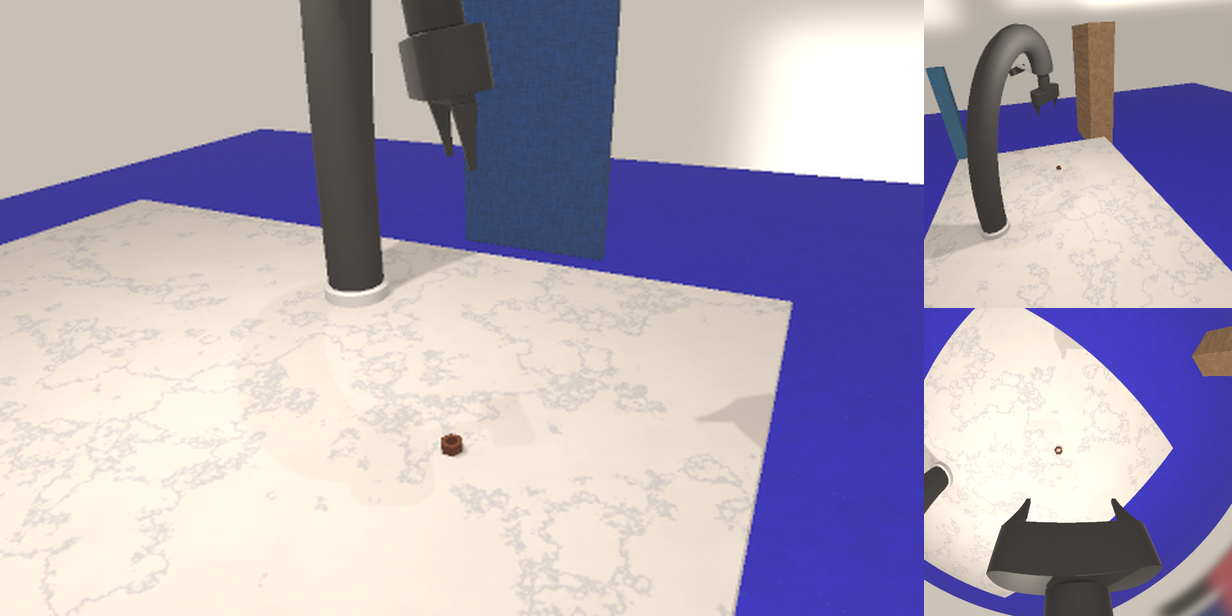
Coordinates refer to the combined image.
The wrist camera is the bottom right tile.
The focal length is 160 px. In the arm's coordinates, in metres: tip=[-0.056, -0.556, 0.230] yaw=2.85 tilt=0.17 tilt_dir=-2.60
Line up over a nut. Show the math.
Nut: pixel (1058, 448)
Where the gripper would land: (1054, 443)
Offset right in the picture: about 0.009 m
Offset up in the picture: about -0.010 m
Picture right, in the arm's axes = (cos(yaw), sin(yaw)) = (cos(2.85), sin(2.85)) = (-0.958, 0.287)
Picture up, in the arm's axes = (-sin(yaw), cos(yaw)) = (-0.287, -0.958)
Move = offset right * picture right + offset up * picture up = 0.009 * (-0.958, 0.287) + (-0.010) * (-0.287, -0.958) = (-0.006, 0.012) m
Target = tip + move = (-0.056, -0.556) + (-0.006, 0.012) = (-0.062, -0.544) m
Length of the move = sqrt((-0.006)^2 + 0.012^2) = 0.013 m
Lined up before moving (within 0.02 m)? 0.013 < 0.02, so yes
